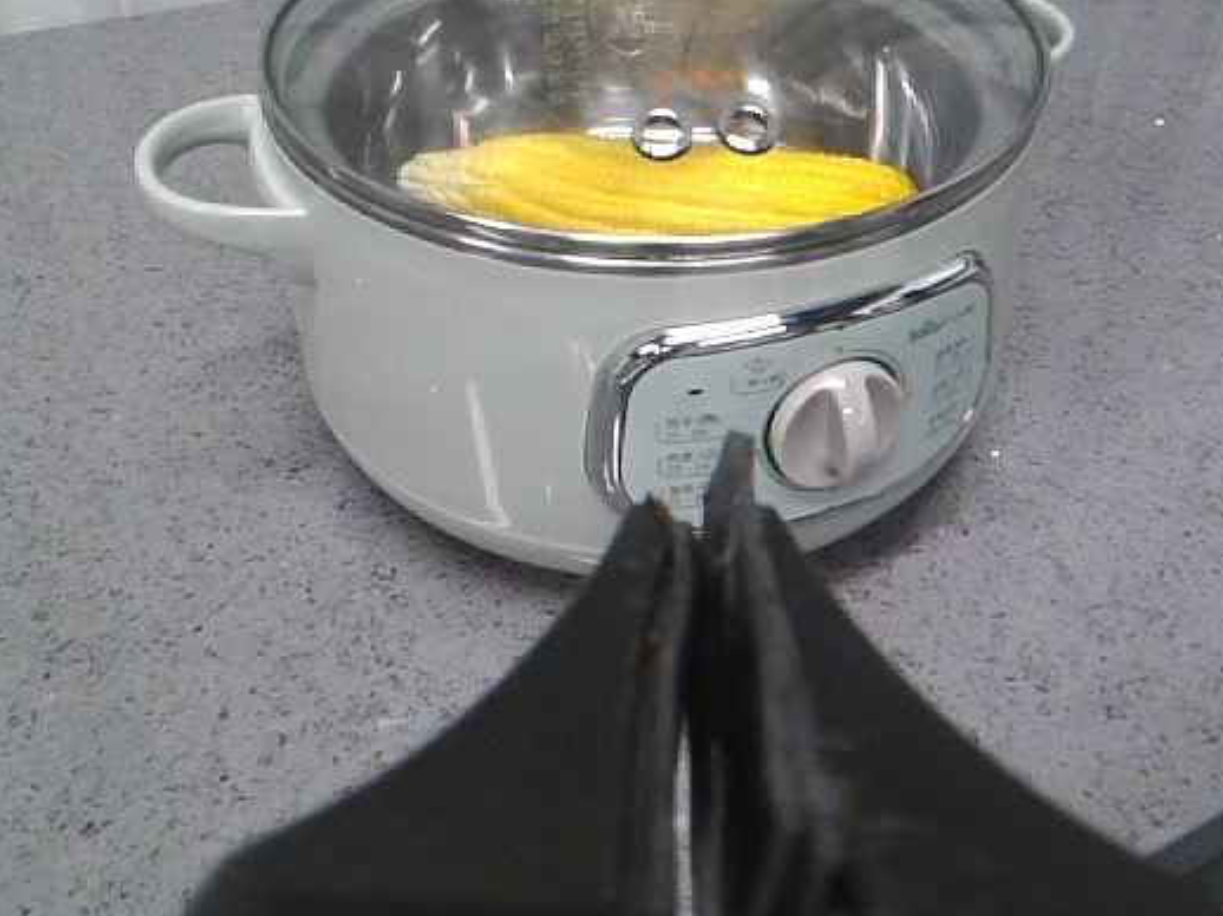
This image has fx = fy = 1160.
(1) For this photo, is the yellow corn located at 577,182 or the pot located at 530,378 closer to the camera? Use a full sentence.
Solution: Between the yellow corn located at 577,182 and the pot located at 530,378, the one more in the foreground is the pot.
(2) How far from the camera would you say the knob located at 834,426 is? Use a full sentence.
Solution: The estimated depth of the knob located at 834,426 from the camera is 0.297 m.
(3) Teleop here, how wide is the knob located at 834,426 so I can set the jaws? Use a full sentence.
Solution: A grasp on the knob located at 834,426 requires a jaw opening of about 0.038 m.
